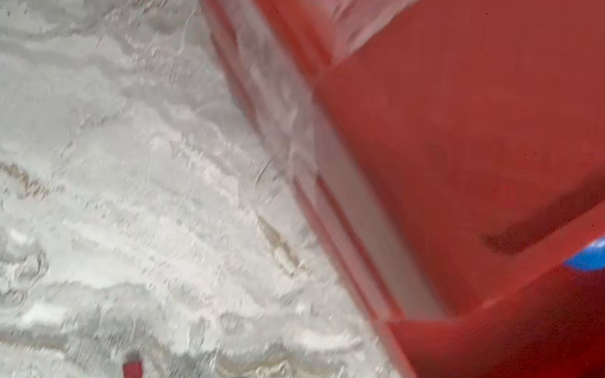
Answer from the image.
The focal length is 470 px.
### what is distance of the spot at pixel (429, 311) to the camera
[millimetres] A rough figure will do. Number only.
138

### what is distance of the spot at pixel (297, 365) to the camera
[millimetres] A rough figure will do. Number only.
327

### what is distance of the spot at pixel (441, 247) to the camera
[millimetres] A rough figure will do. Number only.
126

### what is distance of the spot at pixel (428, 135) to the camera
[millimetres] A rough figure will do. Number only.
133

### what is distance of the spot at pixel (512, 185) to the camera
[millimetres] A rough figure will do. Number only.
129

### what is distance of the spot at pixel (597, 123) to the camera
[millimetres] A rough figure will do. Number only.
133

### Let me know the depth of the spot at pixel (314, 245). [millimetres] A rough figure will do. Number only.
349

